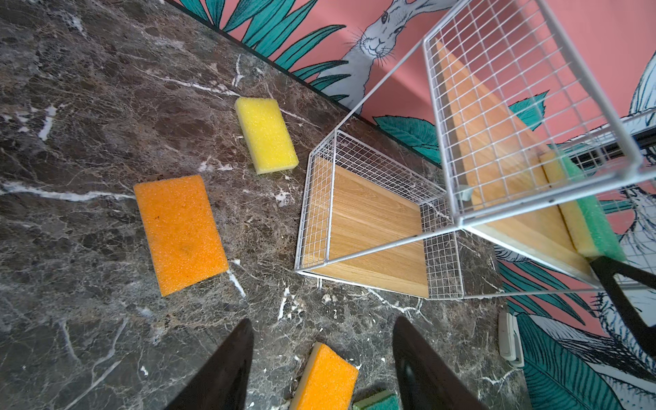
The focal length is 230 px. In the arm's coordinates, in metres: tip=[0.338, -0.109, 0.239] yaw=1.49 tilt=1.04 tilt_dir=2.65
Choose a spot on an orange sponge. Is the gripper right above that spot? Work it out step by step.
Orange sponge: at (188, 254)
Spot straight below the gripper: (212, 320)
Offset right in the picture ≈ -0.040 m
Offset up in the picture ≈ 0.062 m
Picture right, in the arm's axes = (cos(yaw), sin(yaw)) = (cos(1.49), sin(1.49)) = (0.081, 0.997)
Picture up, in the arm's axes = (-sin(yaw), cos(yaw)) = (-0.997, 0.081)
Move = offset right × picture right + offset up × picture up = -0.040 × (0.081, 0.997) + 0.062 × (-0.997, 0.081) = (-0.065, -0.035) m
Target = tip + move = (0.338, -0.109) + (-0.065, -0.035) = (0.273, -0.144) m
Distance to move = √((-0.065)² + (-0.035)²) = 0.074 m
Lined up (within 0.02 m)? 0.074 ≥ 0.02, so no
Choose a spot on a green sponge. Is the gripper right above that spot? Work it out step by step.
Green sponge: at (379, 397)
Spot straight below the gripper: (212, 320)
Offset right in the picture ≈ 0.242 m
Offset up in the picture ≈ -0.098 m
Picture right, in the arm's axes = (cos(yaw), sin(yaw)) = (cos(1.49), sin(1.49)) = (0.081, 0.997)
Picture up, in the arm's axes = (-sin(yaw), cos(yaw)) = (-0.997, 0.081)
Move = offset right × picture right + offset up × picture up = 0.242 × (0.081, 0.997) + (-0.098) × (-0.997, 0.081) = (0.117, 0.233) m
Target = tip + move = (0.338, -0.109) + (0.117, 0.233) = (0.455, 0.124) m
Distance to move = √(0.117² + 0.233²) = 0.261 m
Lined up (within 0.02 m)? 0.261 ≥ 0.02, so no
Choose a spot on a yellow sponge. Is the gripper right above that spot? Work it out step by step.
Yellow sponge: at (274, 157)
Spot straight below the gripper: (212, 320)
Offset right in the picture ≈ 0.045 m
Offset up in the picture ≈ 0.212 m
Picture right, in the arm's axes = (cos(yaw), sin(yaw)) = (cos(1.49), sin(1.49)) = (0.081, 0.997)
Picture up, in the arm's axes = (-sin(yaw), cos(yaw)) = (-0.997, 0.081)
Move = offset right × picture right + offset up × picture up = 0.045 × (0.081, 0.997) + 0.212 × (-0.997, 0.081) = (-0.208, 0.062) m
Target = tip + move = (0.338, -0.109) + (-0.208, 0.062) = (0.130, -0.047) m
Distance to move = √((-0.208)² + 0.062²) = 0.217 m
Lined up (within 0.02 m)? 0.217 ≥ 0.02, so no
